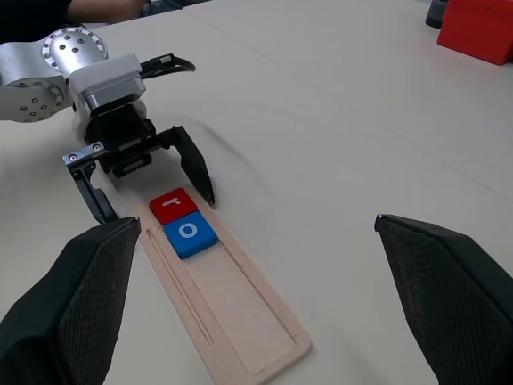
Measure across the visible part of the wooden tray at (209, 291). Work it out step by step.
Real span ≈ 6.3 cm
Opposite edges: (177, 310), (256, 266)
Span in pixels = √((256 − 177)² + (310 − 266)²) = 90 px
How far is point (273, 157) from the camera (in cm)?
34.4
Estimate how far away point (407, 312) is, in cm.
8.8
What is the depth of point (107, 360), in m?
0.076
